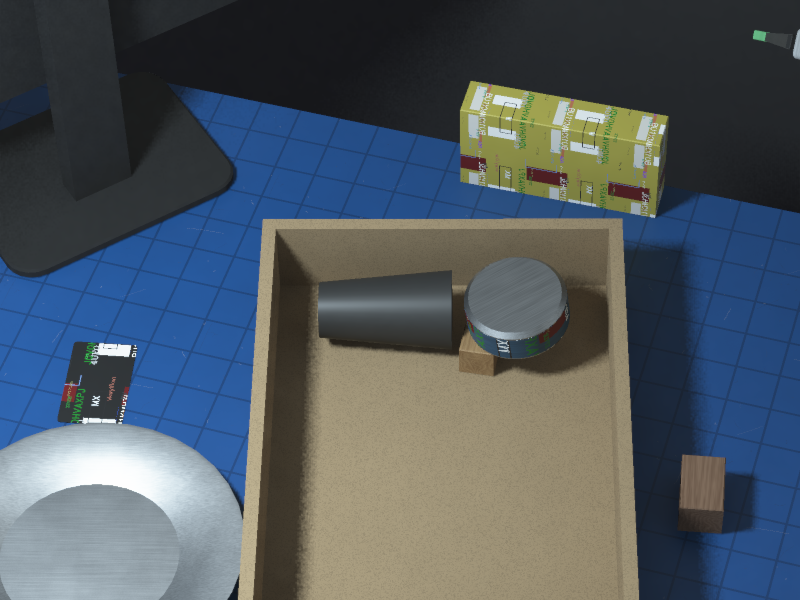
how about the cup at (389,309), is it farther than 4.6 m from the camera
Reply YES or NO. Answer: NO
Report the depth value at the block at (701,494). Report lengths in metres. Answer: about 2.26 m
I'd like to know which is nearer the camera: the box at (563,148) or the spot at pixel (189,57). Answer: the box at (563,148)
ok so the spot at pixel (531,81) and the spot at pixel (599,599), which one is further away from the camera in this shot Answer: the spot at pixel (531,81)
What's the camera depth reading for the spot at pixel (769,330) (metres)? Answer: about 2.41 m
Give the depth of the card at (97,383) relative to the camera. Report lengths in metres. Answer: about 2.38 m
